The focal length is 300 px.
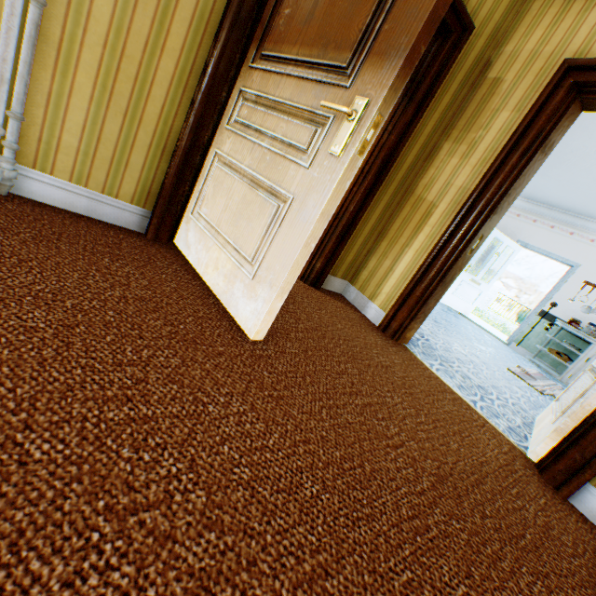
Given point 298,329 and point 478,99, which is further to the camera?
point 478,99

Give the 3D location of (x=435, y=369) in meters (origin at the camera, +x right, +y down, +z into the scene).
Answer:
(1.24, 0.64, 2.69)

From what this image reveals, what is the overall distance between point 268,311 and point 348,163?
0.77 m

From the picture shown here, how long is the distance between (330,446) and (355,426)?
0.24 metres

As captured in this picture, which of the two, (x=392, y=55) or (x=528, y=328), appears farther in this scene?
(x=528, y=328)

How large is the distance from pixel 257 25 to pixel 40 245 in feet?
5.60

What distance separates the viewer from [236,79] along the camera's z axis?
1854 mm

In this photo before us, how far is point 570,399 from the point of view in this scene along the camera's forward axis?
85.6 inches

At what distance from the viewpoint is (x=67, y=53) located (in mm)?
1462

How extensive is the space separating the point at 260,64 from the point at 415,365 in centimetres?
240

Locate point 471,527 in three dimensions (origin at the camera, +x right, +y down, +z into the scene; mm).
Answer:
(672, 888, 1152)

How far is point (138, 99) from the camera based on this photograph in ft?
5.50

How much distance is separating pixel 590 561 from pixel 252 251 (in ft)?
7.02

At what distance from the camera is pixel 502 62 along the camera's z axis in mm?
2539

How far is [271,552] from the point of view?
28.6 inches

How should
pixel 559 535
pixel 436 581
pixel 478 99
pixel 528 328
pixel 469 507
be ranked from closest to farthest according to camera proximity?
pixel 436 581
pixel 469 507
pixel 559 535
pixel 478 99
pixel 528 328

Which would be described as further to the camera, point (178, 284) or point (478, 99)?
point (478, 99)

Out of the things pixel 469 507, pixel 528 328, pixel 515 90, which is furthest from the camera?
pixel 528 328

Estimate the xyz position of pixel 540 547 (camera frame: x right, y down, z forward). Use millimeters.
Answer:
(1023, 1051, 1257)

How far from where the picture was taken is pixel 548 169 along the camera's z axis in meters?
5.41

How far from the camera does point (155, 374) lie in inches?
40.4

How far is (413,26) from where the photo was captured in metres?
1.12

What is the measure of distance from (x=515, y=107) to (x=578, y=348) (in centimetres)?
572
